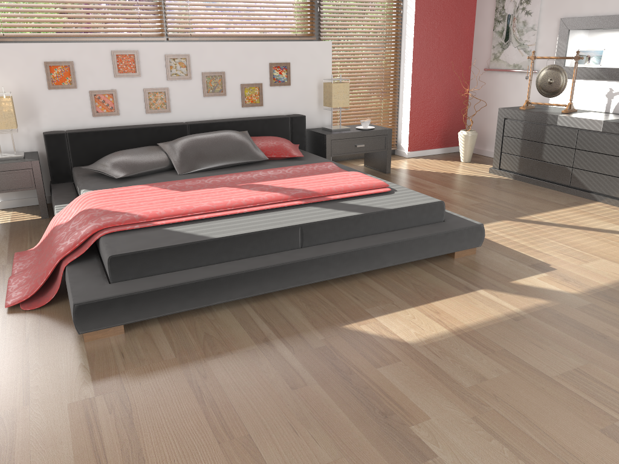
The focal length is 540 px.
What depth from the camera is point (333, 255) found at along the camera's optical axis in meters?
2.64

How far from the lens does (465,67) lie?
230 inches

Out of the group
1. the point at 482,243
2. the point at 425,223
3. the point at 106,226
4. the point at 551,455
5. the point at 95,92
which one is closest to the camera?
the point at 551,455

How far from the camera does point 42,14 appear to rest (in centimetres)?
412

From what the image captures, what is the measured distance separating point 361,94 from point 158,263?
3.74 metres

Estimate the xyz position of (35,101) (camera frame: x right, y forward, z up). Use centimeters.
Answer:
(-205, 402, 98)

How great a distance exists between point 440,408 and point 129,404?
3.47 feet

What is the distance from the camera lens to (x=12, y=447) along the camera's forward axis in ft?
5.39

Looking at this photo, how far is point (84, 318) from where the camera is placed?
2.17 m

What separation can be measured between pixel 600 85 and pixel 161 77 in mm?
3699

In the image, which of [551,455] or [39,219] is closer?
[551,455]

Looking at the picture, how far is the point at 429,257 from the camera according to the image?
2.94m

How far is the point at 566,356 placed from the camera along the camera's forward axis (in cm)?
209

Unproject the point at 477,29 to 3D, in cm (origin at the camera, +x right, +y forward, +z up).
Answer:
(179, 572, 216)

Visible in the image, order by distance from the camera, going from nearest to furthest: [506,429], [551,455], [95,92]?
[551,455]
[506,429]
[95,92]

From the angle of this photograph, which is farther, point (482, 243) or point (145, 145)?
point (145, 145)

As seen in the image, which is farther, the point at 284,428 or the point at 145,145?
the point at 145,145

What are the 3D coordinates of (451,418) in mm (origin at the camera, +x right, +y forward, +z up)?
(463, 1749, -609)

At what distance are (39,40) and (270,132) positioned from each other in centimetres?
193

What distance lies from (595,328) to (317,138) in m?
3.08

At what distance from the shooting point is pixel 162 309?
231 centimetres

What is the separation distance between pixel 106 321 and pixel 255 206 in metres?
1.02

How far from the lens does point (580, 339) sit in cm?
221
